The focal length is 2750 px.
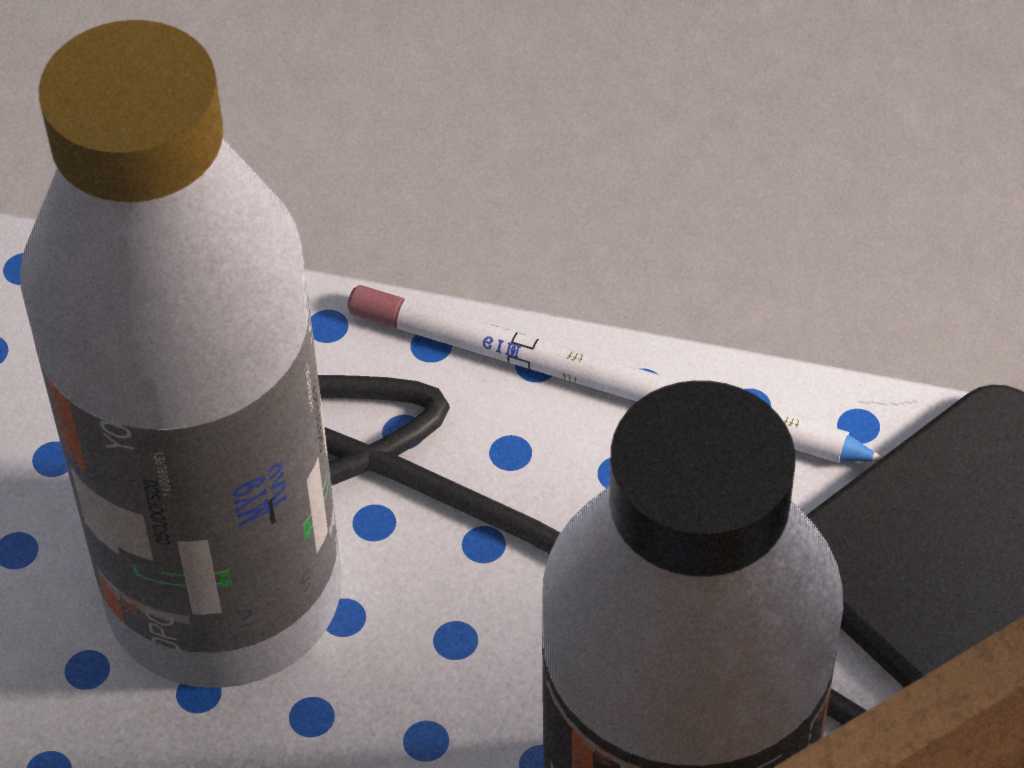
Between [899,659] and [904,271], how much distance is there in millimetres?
1079

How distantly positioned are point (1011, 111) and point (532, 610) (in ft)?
3.86

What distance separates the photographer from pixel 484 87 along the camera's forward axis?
5.660 feet

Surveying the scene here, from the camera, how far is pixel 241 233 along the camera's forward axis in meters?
0.49

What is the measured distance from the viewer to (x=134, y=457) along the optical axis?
0.51m

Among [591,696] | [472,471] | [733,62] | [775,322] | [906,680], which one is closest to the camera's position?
[591,696]

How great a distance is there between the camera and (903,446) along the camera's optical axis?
60.5cm

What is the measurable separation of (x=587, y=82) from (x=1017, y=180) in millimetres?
273

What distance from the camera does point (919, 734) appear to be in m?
0.33

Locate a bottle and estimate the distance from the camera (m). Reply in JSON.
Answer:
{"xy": [690, 596], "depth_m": 0.452}

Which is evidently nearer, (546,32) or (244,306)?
(244,306)

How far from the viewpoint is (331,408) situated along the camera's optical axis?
62.3 cm

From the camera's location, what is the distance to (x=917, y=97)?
1715 mm

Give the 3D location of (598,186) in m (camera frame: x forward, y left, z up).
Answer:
(1.677, -0.053, 0.120)

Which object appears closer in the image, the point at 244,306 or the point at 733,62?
the point at 244,306

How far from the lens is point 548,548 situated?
597 mm

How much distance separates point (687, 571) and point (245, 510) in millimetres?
117

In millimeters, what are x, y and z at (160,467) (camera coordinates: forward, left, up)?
(514, 66, -16)
